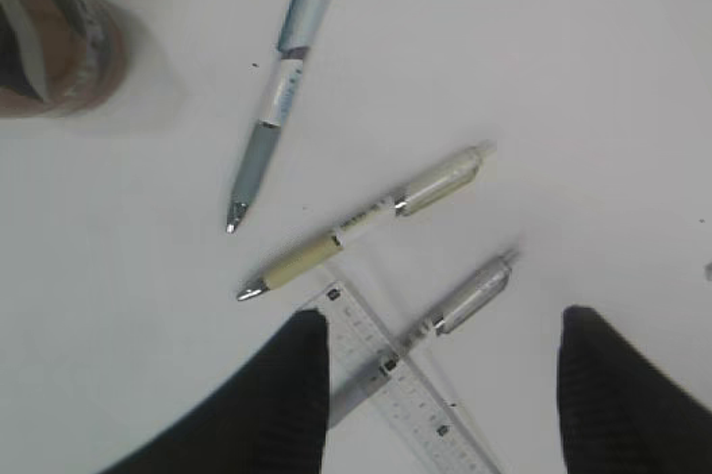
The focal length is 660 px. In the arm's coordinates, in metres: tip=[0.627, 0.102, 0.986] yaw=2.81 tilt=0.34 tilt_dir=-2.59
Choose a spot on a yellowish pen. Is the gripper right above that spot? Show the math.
Yellowish pen: pixel (365, 218)
Where the gripper would land: (345, 198)
Gap right in the picture ≈ 0.010 m
Gap up in the picture ≈ -0.009 m
Picture right, in the arm's axes = (cos(yaw), sin(yaw)) = (cos(2.81), sin(2.81)) = (-0.946, 0.326)
Picture up, in the arm's axes = (-sin(yaw), cos(yaw)) = (-0.326, -0.946)
Move = gap right · picture right + gap up · picture up = 0.010 · (-0.946, 0.326) + (-0.009) · (-0.326, -0.946) = (-0.007, 0.012) m
Target = tip + move = (0.627, 0.102) + (-0.007, 0.012) = (0.620, 0.114) m
Distance to move = √((-0.007)² + 0.012²) = 0.014 m
Lined up (within 0.02 m)? 0.014 < 0.02, so yes
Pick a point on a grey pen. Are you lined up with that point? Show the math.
Grey pen: pixel (439, 319)
Where the gripper would land: (345, 198)
Gap right in the picture ≈ 0.047 m
Gap up in the picture ≈ -0.063 m
Picture right, in the arm's axes = (cos(yaw), sin(yaw)) = (cos(2.81), sin(2.81)) = (-0.946, 0.326)
Picture up, in the arm's axes = (-sin(yaw), cos(yaw)) = (-0.326, -0.946)
Move = gap right · picture right + gap up · picture up = 0.047 · (-0.946, 0.326) + (-0.063) · (-0.326, -0.946) = (-0.024, 0.075) m
Target = tip + move = (0.627, 0.102) + (-0.024, 0.075) = (0.603, 0.177) m
Distance to move = √((-0.024)² + 0.075²) = 0.079 m
Lined up (within 0.02 m)? 0.079 ≥ 0.02, so no
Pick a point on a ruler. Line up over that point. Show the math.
Ruler: pixel (419, 405)
Where the gripper would land: (345, 198)
Gap right in the picture ≈ 0.038 m
Gap up in the picture ≈ -0.111 m
Picture right, in the arm's axes = (cos(yaw), sin(yaw)) = (cos(2.81), sin(2.81)) = (-0.946, 0.326)
Picture up, in the arm's axes = (-sin(yaw), cos(yaw)) = (-0.326, -0.946)
Move = gap right · picture right + gap up · picture up = 0.038 · (-0.946, 0.326) + (-0.111) · (-0.326, -0.946) = (0.000, 0.117) m
Target = tip + move = (0.627, 0.102) + (0.000, 0.117) = (0.627, 0.219) m
Distance to move = √(0.000² + 0.117²) = 0.117 m
Lined up to begin with (within 0.02 m)? 0.117 ≥ 0.02, so no
